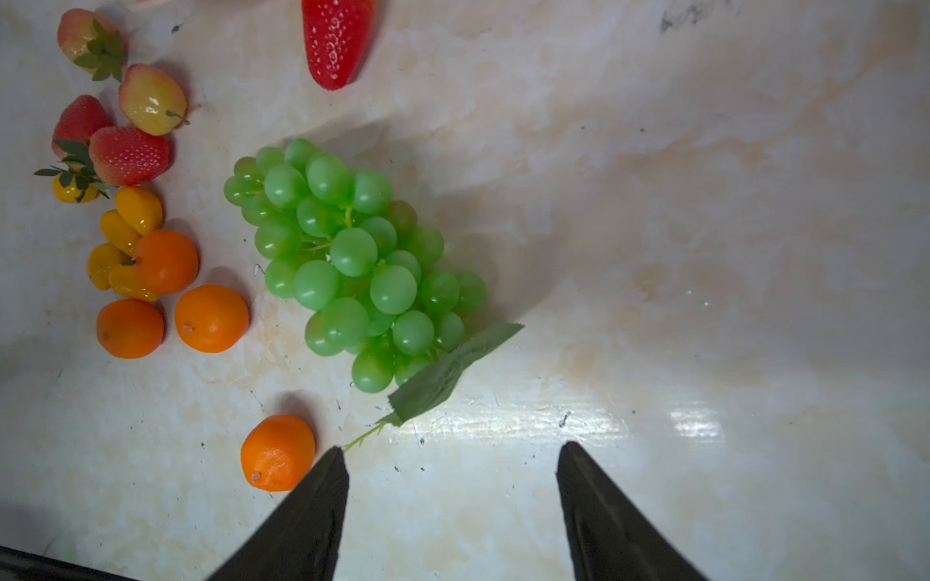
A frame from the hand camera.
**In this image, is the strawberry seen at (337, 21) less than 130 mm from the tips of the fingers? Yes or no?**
no

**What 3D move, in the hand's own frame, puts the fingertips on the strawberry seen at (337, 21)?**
left by 62 mm; up by 125 mm; forward by 141 mm

